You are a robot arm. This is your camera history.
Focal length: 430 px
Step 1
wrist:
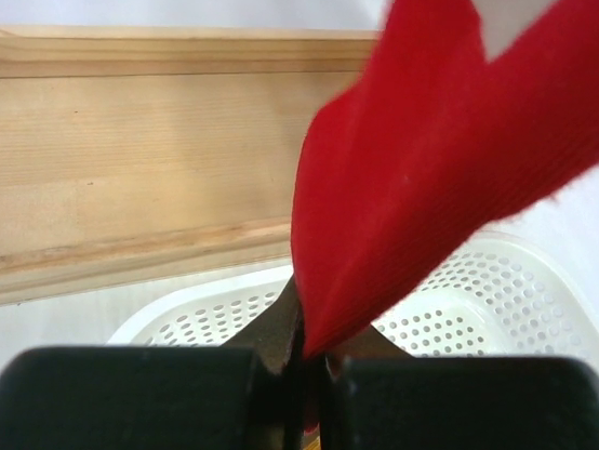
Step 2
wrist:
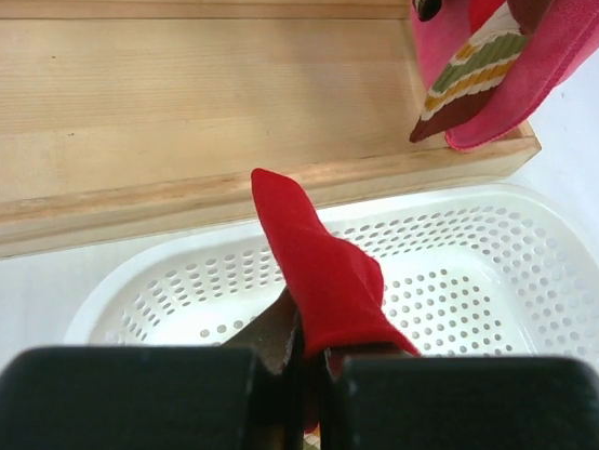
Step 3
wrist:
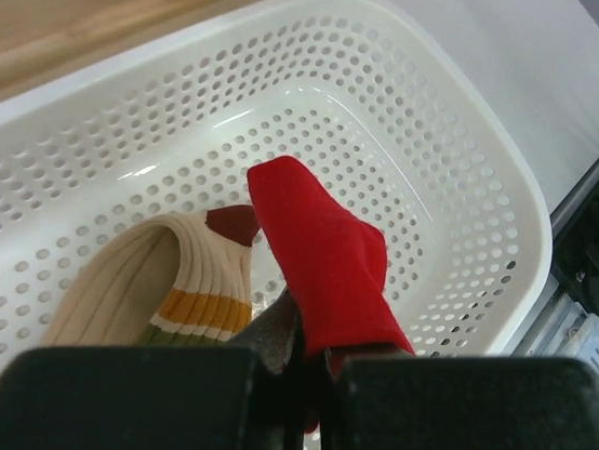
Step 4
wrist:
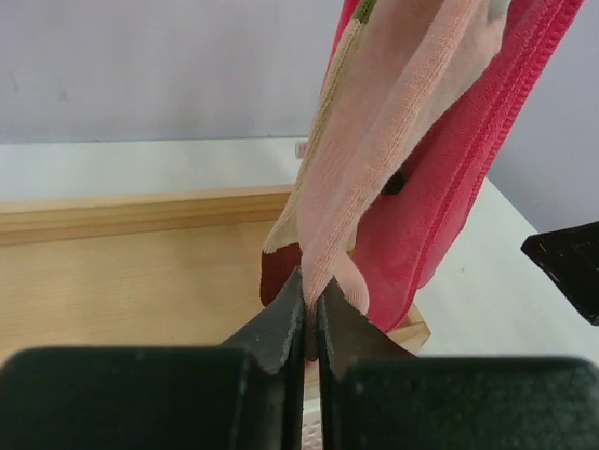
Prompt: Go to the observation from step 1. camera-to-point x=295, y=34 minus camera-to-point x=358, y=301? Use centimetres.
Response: 36.1

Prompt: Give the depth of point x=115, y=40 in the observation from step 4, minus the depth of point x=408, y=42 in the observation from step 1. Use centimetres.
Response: 43.0

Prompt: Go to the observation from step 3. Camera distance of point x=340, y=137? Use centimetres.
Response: 33.5

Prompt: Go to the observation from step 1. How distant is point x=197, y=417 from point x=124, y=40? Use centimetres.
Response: 43.4

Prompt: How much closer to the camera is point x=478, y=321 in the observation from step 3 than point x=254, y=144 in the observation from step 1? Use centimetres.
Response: 16.2

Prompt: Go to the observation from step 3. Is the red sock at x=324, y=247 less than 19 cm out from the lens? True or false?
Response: true

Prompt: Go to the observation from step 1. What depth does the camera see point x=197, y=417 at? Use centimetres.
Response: 3.2

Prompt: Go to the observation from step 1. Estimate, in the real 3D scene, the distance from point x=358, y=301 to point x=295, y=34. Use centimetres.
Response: 42.2

